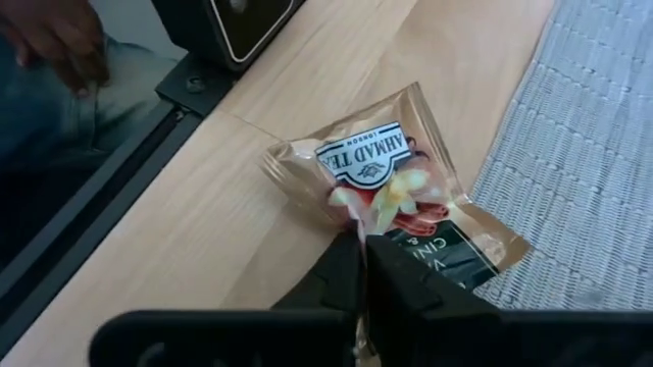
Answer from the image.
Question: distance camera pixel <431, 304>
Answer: In this image, the depth of pixel <431, 304> is roughly 60 mm.

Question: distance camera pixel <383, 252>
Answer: In this image, the depth of pixel <383, 252> is roughly 87 mm.

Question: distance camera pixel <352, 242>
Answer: In this image, the depth of pixel <352, 242> is roughly 92 mm.

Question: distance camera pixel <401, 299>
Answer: In this image, the depth of pixel <401, 299> is roughly 67 mm.

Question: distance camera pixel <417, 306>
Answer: In this image, the depth of pixel <417, 306> is roughly 60 mm.

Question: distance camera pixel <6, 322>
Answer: In this image, the depth of pixel <6, 322> is roughly 87 mm.

